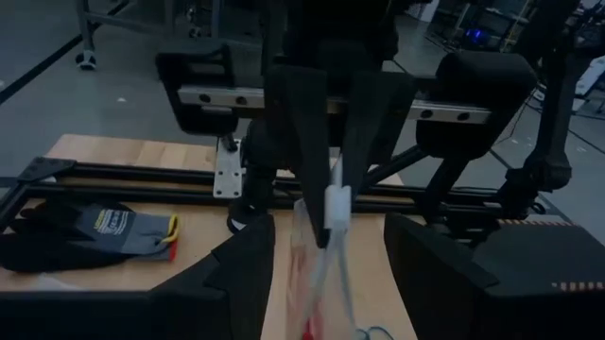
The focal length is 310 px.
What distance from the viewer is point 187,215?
519 millimetres

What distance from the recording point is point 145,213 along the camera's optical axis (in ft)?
1.636

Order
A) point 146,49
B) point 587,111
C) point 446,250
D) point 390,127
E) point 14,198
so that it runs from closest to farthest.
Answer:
point 446,250
point 390,127
point 14,198
point 146,49
point 587,111

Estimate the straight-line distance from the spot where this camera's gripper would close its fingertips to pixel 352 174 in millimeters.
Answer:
27

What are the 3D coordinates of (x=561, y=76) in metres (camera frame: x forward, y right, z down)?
(0.564, 0.479, -0.180)

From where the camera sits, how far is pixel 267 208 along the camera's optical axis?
1.817ft

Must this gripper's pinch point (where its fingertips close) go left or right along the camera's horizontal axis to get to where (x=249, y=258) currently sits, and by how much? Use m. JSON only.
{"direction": "left", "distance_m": 0.023}

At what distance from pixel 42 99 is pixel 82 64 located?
49.9cm

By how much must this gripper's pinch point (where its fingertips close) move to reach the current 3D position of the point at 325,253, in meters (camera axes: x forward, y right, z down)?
(0.011, -0.002, 0.013)

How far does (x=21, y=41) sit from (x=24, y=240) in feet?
9.762

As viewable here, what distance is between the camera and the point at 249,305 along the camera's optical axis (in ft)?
0.241

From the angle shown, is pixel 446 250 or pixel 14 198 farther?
pixel 14 198

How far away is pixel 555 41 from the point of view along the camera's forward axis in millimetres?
434

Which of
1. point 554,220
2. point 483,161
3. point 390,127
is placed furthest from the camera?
point 483,161

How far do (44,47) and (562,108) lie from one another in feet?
10.792

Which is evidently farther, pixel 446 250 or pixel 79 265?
pixel 79 265

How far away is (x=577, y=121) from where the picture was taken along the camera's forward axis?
3.934 metres

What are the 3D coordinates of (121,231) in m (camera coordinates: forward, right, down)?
(0.445, -0.268, 0.087)

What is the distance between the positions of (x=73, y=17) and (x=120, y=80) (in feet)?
5.017

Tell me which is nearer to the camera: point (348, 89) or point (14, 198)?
point (348, 89)

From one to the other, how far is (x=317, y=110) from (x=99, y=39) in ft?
11.369

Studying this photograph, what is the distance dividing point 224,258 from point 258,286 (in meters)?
0.017

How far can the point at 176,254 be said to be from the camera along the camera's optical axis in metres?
0.458

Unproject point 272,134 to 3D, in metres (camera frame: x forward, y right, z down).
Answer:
(0.163, -0.017, -0.020)

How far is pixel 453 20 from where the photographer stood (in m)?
5.202

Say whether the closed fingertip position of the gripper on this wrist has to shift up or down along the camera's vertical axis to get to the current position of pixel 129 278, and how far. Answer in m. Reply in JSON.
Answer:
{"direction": "down", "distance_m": 0.125}

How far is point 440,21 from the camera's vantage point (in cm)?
539.0
